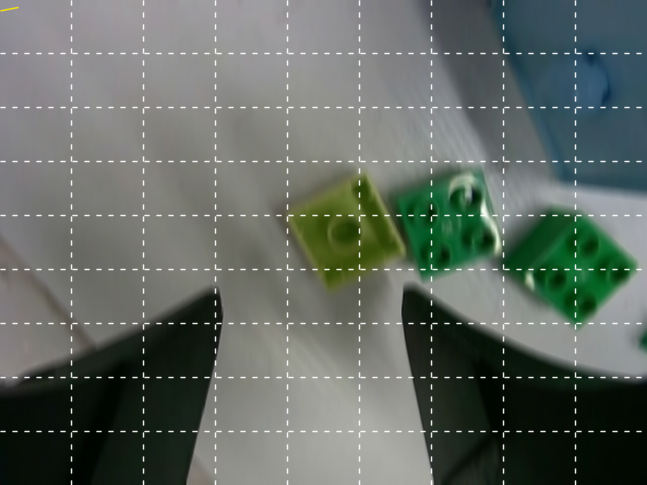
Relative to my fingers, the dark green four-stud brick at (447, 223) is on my right.
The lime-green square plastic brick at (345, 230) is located 2.8 centimetres from the end effector's fingertips.
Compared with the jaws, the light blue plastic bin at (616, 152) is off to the right.
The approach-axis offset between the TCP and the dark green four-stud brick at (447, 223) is 1.5 centimetres.
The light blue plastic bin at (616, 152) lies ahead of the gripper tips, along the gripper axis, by 1.5 centimetres.
